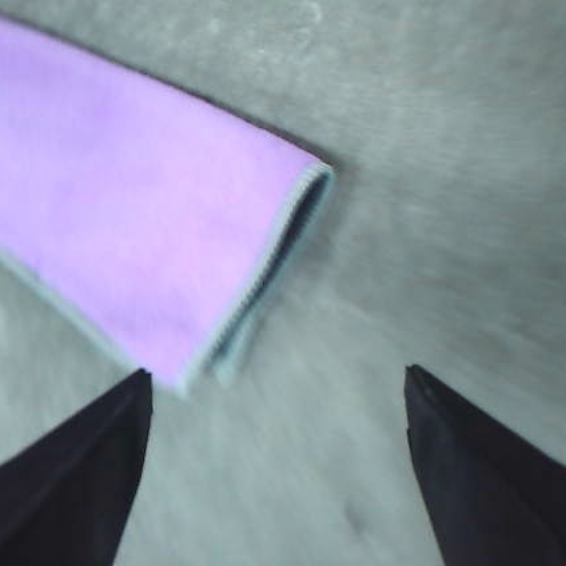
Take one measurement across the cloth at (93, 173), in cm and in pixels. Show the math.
Real size: about 11.4 cm
Opposite edges: (35, 284), (145, 77)
Size in pixels = sqrt((145 - 35)^2 + (284 - 77)^2) = 234 px
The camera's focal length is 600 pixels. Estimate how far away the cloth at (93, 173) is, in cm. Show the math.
Distance from the camera = focal length * real size / size in pixels = 600 * 11.4 / 234 = 29.2 cm
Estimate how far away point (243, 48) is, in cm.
28.3
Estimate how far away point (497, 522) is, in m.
0.083
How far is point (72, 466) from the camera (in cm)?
8.6
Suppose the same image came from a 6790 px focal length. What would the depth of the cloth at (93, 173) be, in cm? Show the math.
Distance from the camera = focal length * real size / size in pixels = 6790 * 11.4 / 234 = 330.8 cm
